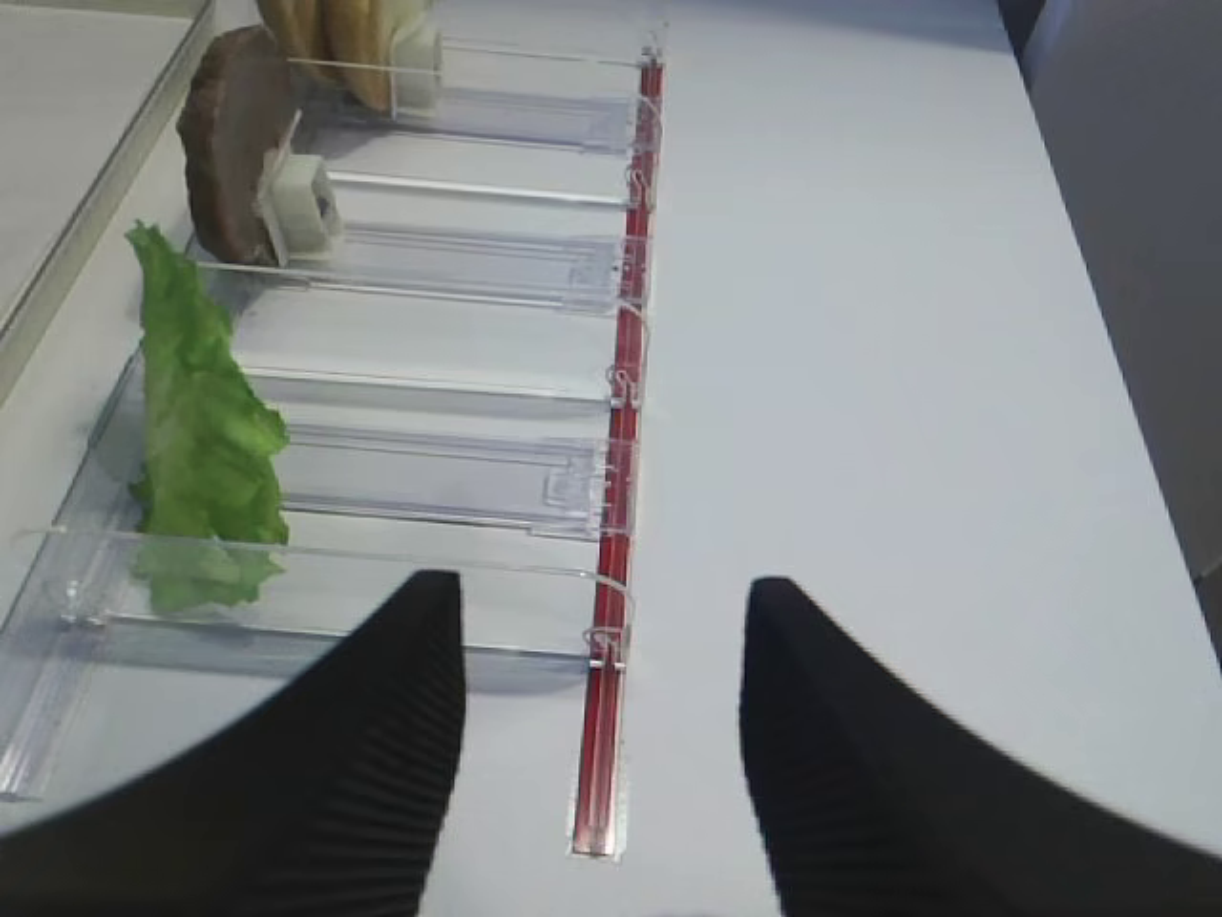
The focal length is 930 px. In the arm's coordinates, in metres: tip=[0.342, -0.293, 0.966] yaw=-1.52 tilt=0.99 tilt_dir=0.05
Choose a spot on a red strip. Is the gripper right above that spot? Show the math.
Red strip: at (619, 535)
Going straight down, the gripper lands at: (611, 872)
Error right in the picture ≈ 0.002 m
Error up in the picture ≈ 0.108 m
Picture right, in the arm's axes = (cos(yaw), sin(yaw)) = (cos(-1.52), sin(-1.52)) = (0.051, -0.999)
Picture up, in the arm's axes = (-sin(yaw), cos(yaw)) = (0.999, 0.051)
Move = error right × picture right + error up × picture up = 0.002 × (0.051, -0.999) + 0.108 × (0.999, 0.051) = (0.108, 0.004) m
Goal = tip + move = (0.342, -0.293) + (0.108, 0.004) = (0.450, -0.289) m
Distance to move = √(0.108² + 0.004²) = 0.108 m
Lined up (within 0.02 m)? 0.108 ≥ 0.02, so no
